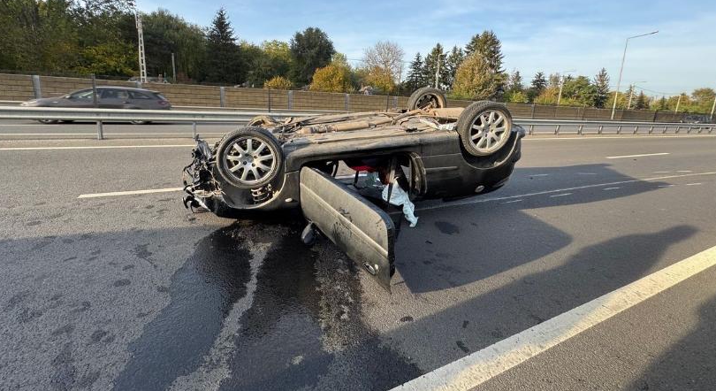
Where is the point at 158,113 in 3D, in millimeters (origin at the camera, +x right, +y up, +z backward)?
(-5604, 2299, -10292)

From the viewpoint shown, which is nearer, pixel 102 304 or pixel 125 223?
pixel 102 304

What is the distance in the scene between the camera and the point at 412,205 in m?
3.84

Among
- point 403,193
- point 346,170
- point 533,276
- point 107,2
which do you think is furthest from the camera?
point 107,2

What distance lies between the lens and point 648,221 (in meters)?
4.96

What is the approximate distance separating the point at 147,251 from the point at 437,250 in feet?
9.01

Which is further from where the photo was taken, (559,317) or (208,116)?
(208,116)

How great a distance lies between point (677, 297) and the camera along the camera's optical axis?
117 inches

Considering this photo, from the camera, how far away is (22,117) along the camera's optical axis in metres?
8.92

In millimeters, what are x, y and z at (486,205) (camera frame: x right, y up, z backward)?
(1872, -149, -5305)

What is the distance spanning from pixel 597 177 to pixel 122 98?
1611 centimetres

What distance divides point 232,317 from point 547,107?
35893mm

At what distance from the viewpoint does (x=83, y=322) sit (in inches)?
92.1

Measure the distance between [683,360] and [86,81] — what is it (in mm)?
25222

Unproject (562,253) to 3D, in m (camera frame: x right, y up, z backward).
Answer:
(2.14, -0.60, -3.80)

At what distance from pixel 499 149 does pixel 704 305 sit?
7.37 feet

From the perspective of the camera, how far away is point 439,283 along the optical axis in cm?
307

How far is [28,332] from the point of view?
7.26 ft

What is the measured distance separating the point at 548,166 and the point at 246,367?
841cm

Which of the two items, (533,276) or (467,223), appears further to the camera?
(467,223)

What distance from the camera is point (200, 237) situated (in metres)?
3.68

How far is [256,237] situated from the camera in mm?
3779

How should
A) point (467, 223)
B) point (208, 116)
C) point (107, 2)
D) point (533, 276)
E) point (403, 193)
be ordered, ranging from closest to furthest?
point (533, 276), point (403, 193), point (467, 223), point (208, 116), point (107, 2)
